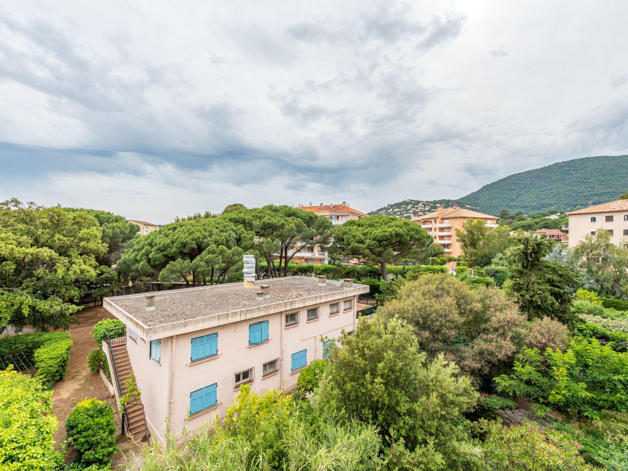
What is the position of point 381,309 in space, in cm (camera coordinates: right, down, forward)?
(376, 412, 1462)

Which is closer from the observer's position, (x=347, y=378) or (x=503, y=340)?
(x=347, y=378)

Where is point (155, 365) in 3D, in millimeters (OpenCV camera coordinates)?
(-6042, 4968, 10016)

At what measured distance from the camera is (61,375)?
1350cm

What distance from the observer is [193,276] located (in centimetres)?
2098

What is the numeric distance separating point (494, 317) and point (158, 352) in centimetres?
1504

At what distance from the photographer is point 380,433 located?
277 inches

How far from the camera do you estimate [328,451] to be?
5426mm

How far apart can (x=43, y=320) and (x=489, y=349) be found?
25425 mm

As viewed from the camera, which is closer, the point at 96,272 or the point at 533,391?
the point at 533,391

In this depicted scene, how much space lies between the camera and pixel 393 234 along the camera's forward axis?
27.8 metres

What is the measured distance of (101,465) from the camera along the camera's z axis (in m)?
8.75

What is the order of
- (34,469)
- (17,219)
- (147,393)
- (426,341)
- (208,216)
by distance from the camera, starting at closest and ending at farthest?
(34,469), (147,393), (426,341), (17,219), (208,216)

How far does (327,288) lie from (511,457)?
11.5 metres

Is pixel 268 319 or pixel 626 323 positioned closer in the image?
pixel 268 319

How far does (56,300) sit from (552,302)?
1130 inches

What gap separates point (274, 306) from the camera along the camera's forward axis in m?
12.2

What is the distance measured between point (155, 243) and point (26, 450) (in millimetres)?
16241

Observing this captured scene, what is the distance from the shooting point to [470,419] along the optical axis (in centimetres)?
1189

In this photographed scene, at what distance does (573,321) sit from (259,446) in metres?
19.8

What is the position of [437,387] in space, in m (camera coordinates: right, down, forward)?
(3.33, 4.09, 7.08)

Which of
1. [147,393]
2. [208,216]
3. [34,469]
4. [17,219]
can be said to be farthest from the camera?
[208,216]

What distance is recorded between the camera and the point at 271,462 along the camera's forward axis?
550 cm
